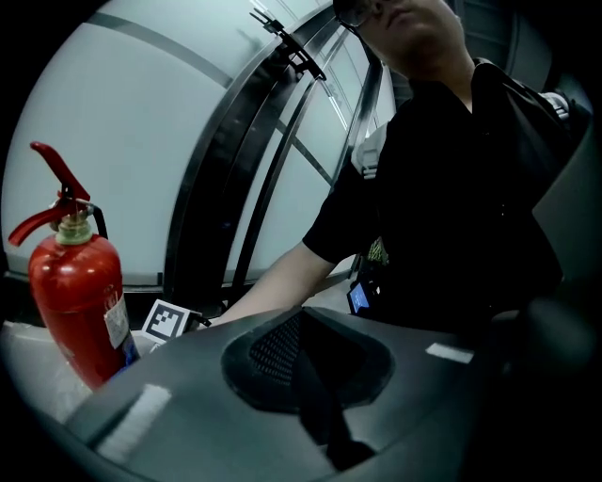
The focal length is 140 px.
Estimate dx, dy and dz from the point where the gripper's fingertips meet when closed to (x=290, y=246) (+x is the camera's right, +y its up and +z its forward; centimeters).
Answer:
(-7.1, 1.3, 72.7)

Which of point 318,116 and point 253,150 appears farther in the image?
point 318,116

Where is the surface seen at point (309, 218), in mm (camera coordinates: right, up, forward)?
(59, 134, 913)

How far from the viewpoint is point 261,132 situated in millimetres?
455

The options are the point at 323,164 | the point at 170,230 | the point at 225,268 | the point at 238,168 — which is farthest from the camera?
the point at 323,164

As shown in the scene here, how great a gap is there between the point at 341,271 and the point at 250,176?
1571 millimetres

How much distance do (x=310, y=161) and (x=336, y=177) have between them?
14.10 inches

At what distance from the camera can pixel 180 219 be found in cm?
30.4

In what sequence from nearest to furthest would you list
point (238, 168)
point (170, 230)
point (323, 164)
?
point (170, 230), point (238, 168), point (323, 164)

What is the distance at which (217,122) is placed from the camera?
0.282 metres

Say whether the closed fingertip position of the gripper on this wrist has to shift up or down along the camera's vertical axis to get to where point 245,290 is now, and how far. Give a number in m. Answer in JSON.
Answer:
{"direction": "down", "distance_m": 0.187}

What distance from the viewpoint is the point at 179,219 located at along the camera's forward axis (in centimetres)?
30.3

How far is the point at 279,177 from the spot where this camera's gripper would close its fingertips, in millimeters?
607

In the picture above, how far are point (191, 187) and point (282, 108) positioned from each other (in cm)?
49.3

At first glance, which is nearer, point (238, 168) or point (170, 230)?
point (170, 230)

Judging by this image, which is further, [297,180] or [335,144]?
[335,144]

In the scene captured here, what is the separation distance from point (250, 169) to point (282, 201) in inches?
8.95

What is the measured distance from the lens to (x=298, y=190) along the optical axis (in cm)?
73.7

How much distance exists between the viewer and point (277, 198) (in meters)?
0.636

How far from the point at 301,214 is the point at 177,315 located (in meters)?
0.738

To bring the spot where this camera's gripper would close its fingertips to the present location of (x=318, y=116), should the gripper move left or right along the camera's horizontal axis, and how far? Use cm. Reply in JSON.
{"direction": "right", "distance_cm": 9.0}

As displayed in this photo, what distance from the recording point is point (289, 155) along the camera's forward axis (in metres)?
0.601

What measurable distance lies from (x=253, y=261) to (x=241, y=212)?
0.791 feet

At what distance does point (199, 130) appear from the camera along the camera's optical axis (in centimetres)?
29.7

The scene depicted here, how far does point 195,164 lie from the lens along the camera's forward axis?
0.945ft

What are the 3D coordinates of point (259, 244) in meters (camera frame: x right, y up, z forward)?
(-0.193, -0.023, 0.639)

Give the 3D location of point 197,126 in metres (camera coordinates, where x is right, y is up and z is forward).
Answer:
(-0.296, 0.323, 0.286)
